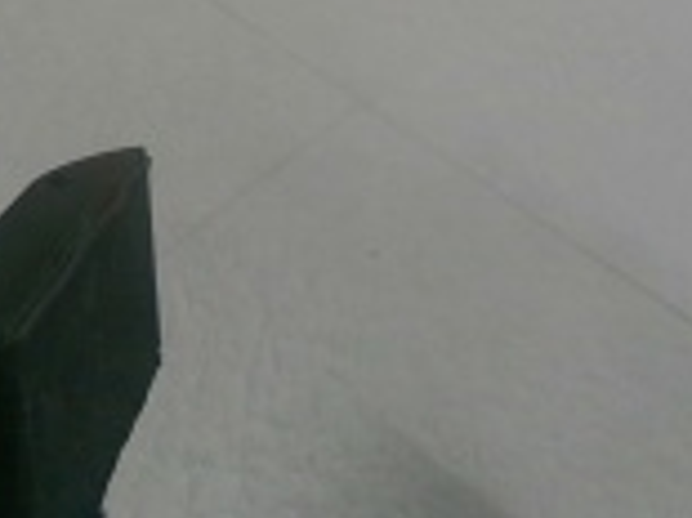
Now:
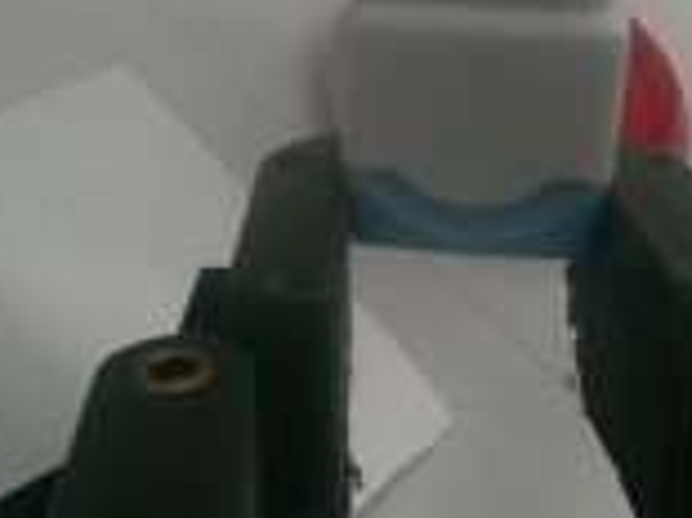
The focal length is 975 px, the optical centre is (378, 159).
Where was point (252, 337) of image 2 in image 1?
on the gripper
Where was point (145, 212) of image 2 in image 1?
out of view
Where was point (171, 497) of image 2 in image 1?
on the gripper
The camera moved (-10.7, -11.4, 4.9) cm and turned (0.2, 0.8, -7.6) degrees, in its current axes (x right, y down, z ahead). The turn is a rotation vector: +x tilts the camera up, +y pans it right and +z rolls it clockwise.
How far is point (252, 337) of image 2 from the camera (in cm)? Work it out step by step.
Same point in image 1: it moves with the camera, so can't triangulate
Estimated depth: about 7.0 cm
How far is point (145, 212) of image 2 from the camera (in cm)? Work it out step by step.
Same point in image 1: out of view, so can't triangulate
Estimated depth: about 17.9 cm
